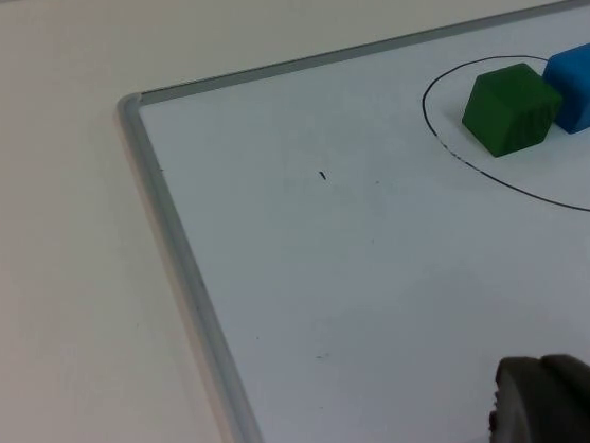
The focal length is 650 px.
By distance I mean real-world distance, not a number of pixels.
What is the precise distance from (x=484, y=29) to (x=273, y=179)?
0.990ft

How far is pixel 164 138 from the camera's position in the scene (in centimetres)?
54.8

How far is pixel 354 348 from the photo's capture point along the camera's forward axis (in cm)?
42.5

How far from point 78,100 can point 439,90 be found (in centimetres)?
32.5

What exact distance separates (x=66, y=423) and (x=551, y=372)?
34.2 centimetres

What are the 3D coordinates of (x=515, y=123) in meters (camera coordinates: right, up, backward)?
(0.174, 0.077, -0.519)

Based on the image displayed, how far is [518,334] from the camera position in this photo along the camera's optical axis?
438 millimetres

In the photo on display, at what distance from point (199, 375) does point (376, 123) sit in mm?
277

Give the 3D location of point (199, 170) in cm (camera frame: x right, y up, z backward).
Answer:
(-7.7, 4.2, -52.6)

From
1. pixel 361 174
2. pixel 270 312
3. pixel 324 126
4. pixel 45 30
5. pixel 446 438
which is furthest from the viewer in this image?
pixel 45 30

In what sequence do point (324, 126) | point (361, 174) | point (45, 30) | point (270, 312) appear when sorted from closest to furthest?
point (270, 312), point (361, 174), point (324, 126), point (45, 30)

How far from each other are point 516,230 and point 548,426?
426mm

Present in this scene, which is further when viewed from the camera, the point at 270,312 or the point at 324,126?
the point at 324,126

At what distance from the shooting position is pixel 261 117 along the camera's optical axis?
57.1 cm

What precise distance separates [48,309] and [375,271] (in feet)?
0.74

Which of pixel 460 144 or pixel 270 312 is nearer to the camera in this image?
pixel 270 312

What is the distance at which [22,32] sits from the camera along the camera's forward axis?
0.64 m

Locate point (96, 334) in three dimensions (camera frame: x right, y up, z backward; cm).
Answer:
(-13.0, -7.4, -42.5)

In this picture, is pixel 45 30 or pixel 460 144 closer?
pixel 460 144

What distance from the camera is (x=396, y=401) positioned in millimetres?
403

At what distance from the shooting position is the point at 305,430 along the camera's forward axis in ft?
1.27

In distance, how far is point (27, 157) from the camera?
1.731 ft

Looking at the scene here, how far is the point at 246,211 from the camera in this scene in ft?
1.64
